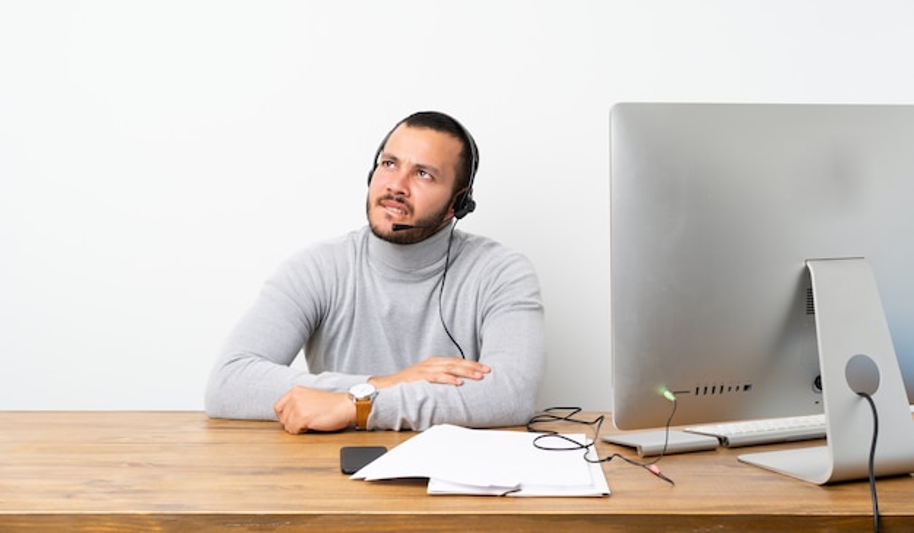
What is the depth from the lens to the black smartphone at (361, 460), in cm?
125.8
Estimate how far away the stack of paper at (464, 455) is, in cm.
117.9
